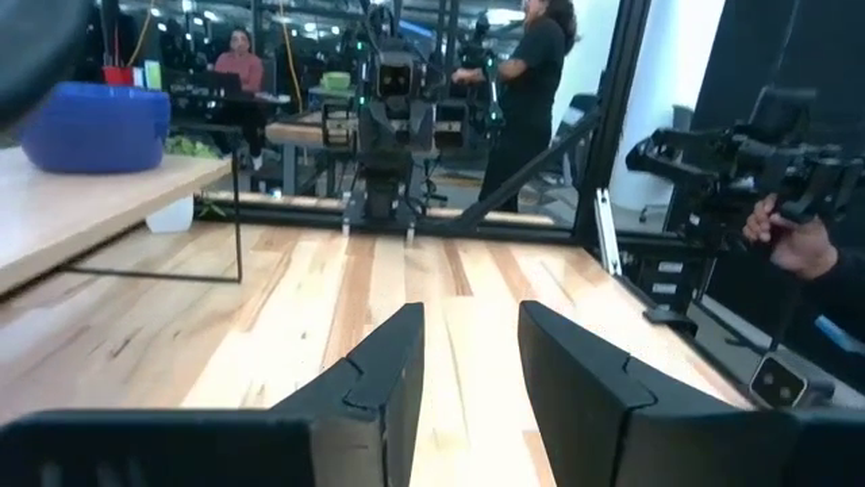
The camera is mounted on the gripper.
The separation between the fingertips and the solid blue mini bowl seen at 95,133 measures 38 cm.
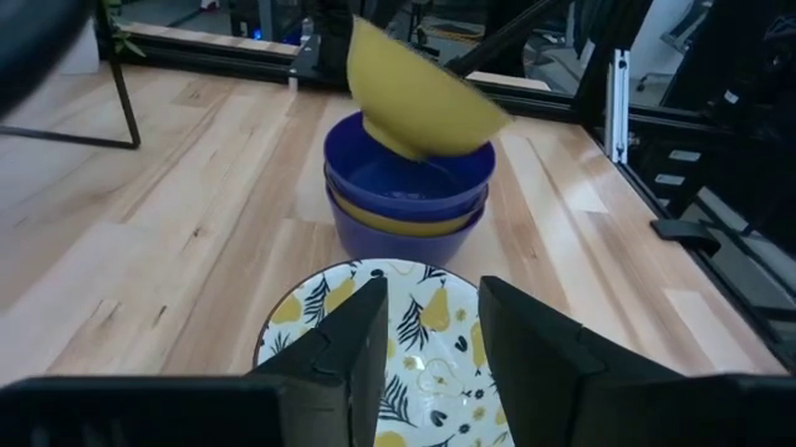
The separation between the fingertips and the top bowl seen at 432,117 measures 14 cm.
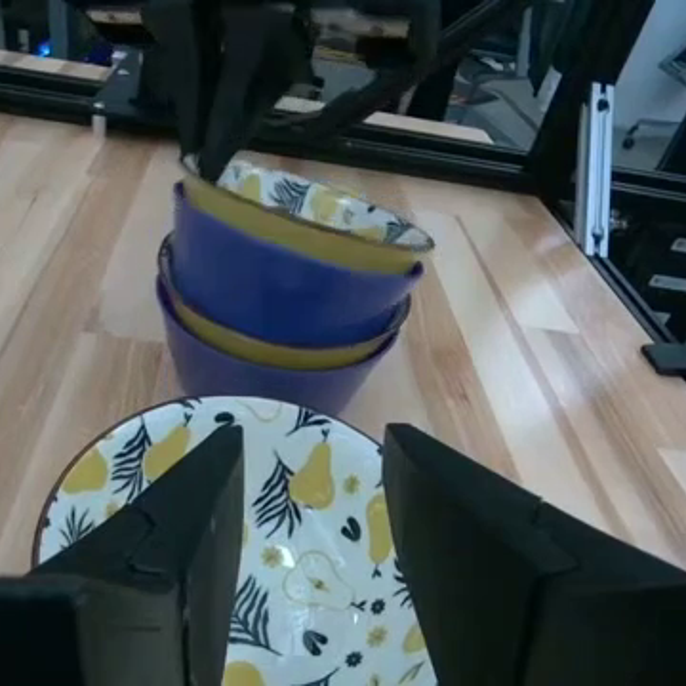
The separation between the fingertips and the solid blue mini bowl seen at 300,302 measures 12 cm.
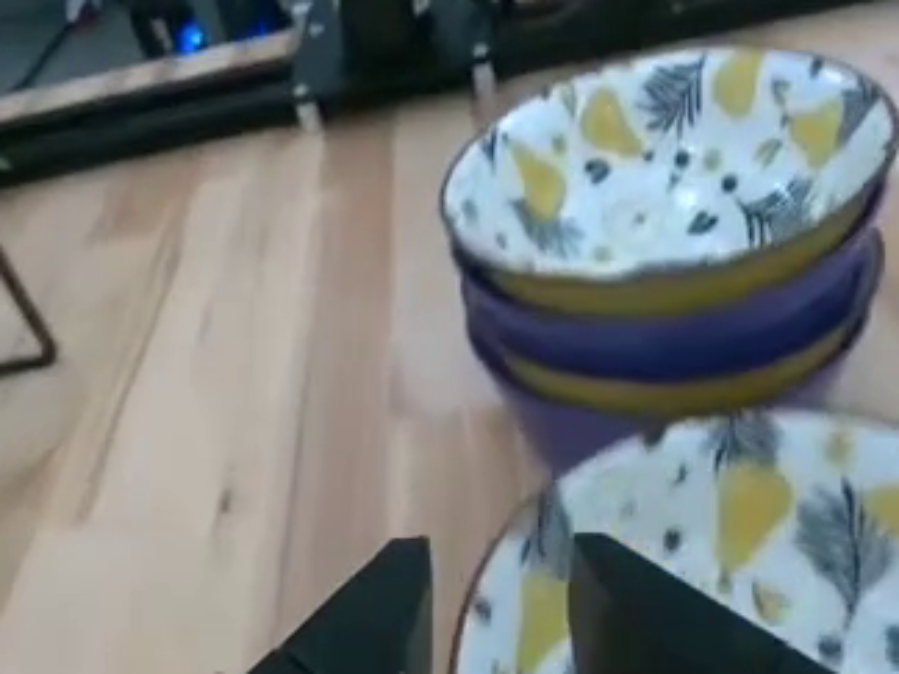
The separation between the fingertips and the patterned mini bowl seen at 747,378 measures 14 cm.
